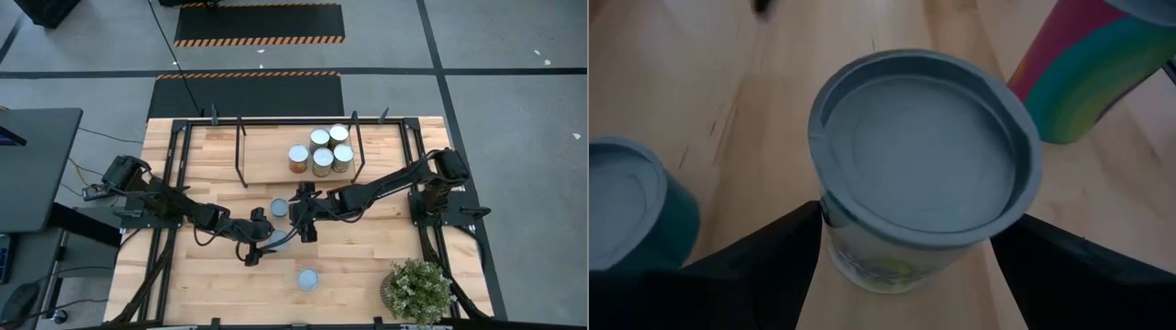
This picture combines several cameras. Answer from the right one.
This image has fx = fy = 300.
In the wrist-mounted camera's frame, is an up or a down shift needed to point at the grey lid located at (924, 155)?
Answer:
up
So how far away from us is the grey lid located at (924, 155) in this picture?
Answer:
8.4 centimetres
